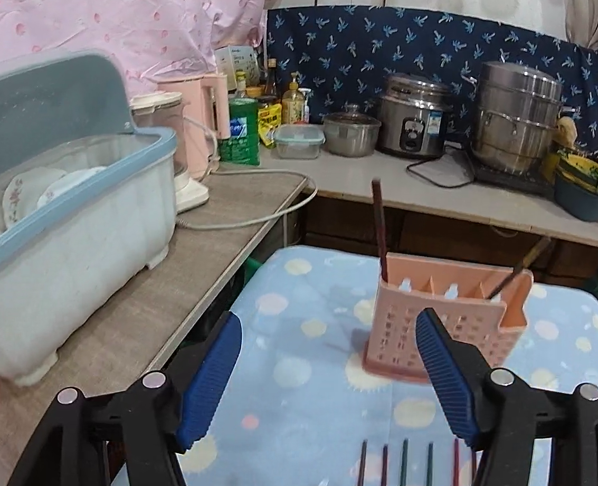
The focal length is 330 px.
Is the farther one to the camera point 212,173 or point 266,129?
point 266,129

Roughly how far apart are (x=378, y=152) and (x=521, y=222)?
52.7 centimetres

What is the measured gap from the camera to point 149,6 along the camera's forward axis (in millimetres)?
551

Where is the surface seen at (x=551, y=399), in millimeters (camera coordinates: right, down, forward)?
(65, 43, 59)

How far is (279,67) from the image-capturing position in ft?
3.983

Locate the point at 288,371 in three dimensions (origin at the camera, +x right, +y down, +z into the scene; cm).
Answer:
(-1.5, 16.2, 38.8)

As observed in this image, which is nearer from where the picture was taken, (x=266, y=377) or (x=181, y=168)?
(x=266, y=377)

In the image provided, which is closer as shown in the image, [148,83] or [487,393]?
[487,393]

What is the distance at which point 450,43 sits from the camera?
3.028ft

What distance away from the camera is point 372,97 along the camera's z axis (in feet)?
3.816

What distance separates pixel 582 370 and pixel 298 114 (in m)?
1.113

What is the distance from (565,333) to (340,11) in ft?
4.055

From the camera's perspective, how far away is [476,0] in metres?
0.869

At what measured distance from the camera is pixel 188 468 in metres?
0.271

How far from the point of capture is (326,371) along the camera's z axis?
1.271 ft

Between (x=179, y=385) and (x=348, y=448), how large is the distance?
297mm

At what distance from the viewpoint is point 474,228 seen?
76.9 centimetres

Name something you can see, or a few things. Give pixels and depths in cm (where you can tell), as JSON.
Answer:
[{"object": "cloth-covered table", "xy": [305, 308], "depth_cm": 48.5}, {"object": "lidded dish box", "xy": [36, 213]}, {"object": "dark red chopstick", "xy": [379, 224]}, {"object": "back counter", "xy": [432, 192], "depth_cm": 77.0}, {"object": "pink slotted utensil holder", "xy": [447, 311], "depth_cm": 29.9}, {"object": "brown chopstick", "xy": [518, 269]}]
